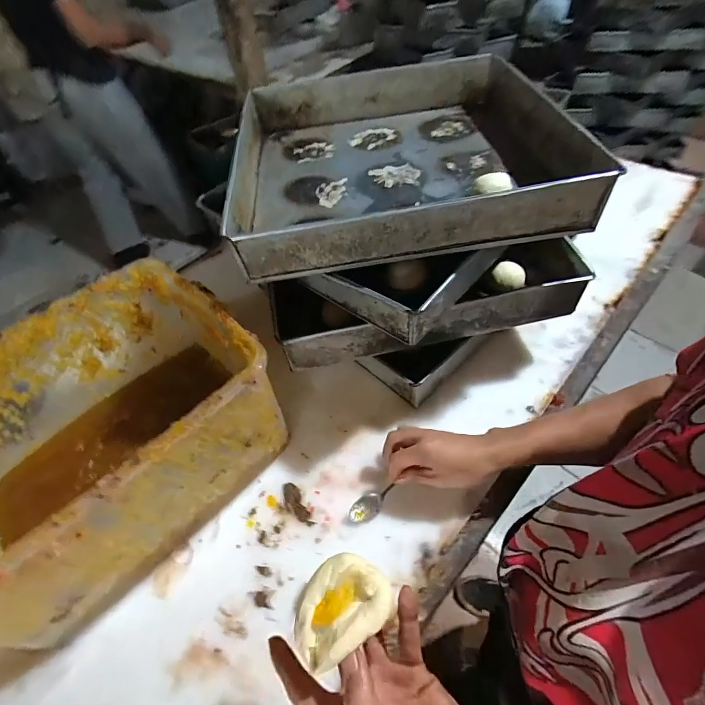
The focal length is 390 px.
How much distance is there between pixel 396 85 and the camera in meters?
0.66

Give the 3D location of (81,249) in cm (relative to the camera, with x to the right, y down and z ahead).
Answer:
(-159.0, -60.1, 226.5)

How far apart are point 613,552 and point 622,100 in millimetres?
1827

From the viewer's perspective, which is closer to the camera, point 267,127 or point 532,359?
point 532,359

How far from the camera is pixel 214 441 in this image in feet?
1.33

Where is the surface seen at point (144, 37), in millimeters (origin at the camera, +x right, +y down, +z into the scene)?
(-982, -1483, 1819)

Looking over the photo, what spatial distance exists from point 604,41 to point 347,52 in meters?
0.95

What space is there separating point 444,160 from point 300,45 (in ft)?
5.13

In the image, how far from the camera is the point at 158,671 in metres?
0.39

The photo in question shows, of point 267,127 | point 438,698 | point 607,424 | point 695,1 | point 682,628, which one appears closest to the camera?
point 682,628

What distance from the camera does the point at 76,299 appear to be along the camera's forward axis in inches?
19.26

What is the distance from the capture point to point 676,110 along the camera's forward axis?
1656mm

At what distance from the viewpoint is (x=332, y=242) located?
41.4cm

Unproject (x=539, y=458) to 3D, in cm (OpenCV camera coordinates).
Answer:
(20.6, 11.6, 42.5)

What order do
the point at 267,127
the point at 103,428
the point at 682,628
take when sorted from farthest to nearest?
the point at 267,127 → the point at 103,428 → the point at 682,628

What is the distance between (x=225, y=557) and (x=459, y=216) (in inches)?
18.19

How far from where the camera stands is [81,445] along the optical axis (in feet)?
1.69

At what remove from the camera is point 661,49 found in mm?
1396

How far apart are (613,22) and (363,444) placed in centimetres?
197.9

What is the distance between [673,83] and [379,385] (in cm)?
190.4

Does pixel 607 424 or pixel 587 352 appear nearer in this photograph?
pixel 607 424

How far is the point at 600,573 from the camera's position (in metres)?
0.27

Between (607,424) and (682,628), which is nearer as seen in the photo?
(682,628)
